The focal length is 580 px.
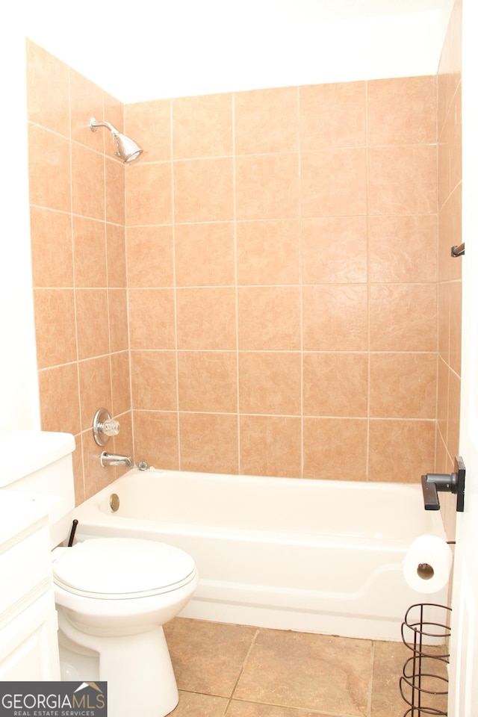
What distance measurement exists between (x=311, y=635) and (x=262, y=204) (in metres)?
1.87

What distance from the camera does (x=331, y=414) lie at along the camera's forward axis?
2.76 meters

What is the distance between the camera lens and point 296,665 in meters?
2.02

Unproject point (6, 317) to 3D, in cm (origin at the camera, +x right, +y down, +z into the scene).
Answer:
(-82, -15, 204)

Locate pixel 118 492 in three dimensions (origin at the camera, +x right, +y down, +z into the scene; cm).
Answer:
(-57, 63, 271)

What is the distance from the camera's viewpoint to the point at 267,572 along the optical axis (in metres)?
2.21

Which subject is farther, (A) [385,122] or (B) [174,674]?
(A) [385,122]

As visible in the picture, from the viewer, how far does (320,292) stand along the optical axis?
271 centimetres

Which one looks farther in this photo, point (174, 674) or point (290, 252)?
point (290, 252)

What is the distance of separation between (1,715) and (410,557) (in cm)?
93

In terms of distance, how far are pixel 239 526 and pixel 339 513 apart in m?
0.48

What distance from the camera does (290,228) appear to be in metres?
2.72

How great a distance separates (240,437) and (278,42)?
1869mm

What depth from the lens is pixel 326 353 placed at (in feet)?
8.98

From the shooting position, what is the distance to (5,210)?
204cm

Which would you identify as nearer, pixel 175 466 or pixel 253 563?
pixel 253 563

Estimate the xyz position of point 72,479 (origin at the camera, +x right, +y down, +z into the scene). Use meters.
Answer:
(-0.58, 0.42, 2.02)

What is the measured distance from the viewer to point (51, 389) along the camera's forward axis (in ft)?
7.41

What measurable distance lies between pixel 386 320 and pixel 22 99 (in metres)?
1.75

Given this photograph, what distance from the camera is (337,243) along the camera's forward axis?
2.68 m

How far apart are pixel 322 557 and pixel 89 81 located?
86.9 inches
